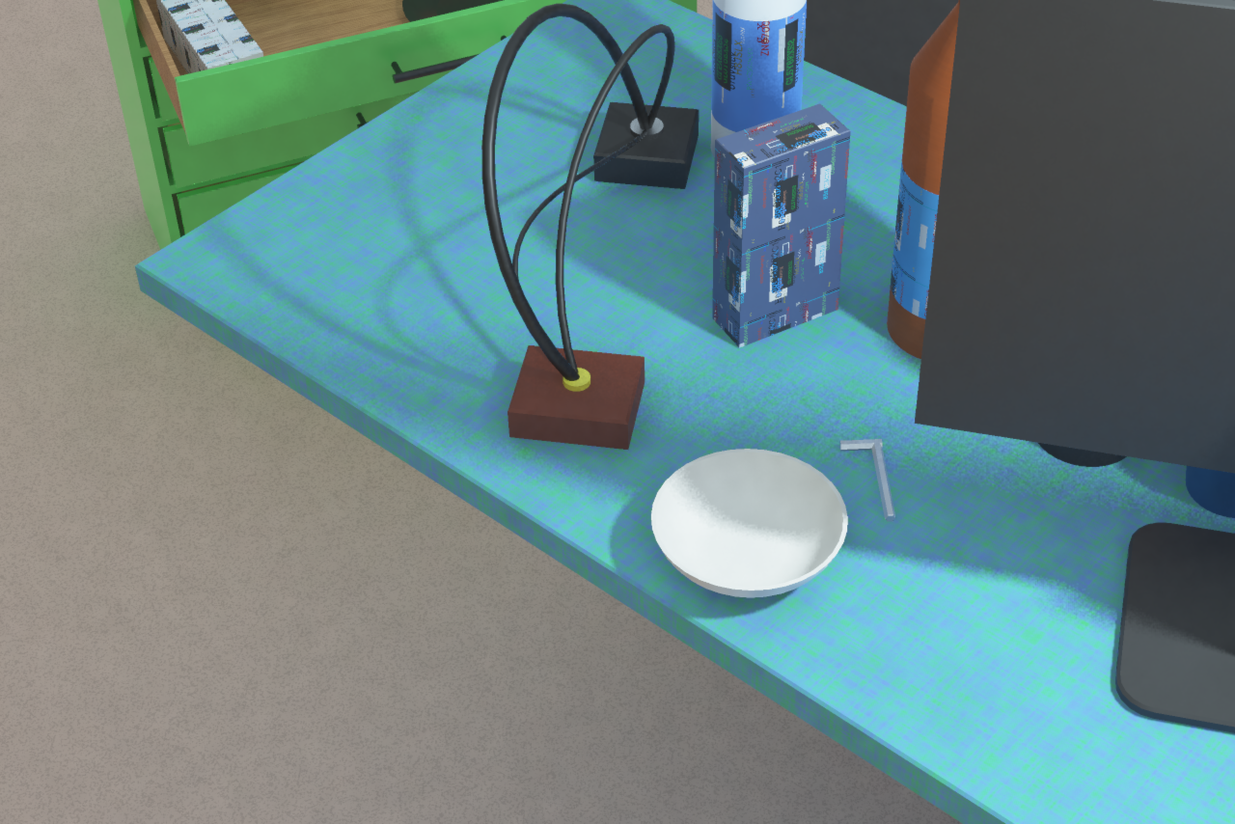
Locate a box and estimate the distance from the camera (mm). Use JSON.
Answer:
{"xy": [779, 223], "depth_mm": 1497}

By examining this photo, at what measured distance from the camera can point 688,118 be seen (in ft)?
5.685

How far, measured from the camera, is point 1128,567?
1.376 m

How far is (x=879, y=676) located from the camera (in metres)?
1.323

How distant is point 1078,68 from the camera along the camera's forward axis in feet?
3.553

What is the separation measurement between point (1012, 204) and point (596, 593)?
1390 mm

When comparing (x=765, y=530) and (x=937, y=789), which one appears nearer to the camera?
(x=937, y=789)

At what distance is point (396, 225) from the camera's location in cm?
168.2

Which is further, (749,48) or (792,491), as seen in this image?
(749,48)

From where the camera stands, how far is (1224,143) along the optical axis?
1.091 m

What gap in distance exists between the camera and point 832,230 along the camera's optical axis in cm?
153.0

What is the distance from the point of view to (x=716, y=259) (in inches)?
60.65

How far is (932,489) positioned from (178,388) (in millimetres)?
1554

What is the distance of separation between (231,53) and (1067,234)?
4.897ft

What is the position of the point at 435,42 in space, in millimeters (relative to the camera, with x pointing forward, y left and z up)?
(2450, 219, 443)

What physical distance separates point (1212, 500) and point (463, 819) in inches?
42.52

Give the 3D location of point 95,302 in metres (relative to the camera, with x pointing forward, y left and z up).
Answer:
(2.901, 0.743, 0.156)

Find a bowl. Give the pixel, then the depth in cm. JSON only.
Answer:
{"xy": [749, 522], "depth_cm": 142.1}

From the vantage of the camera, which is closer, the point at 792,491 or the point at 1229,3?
the point at 1229,3
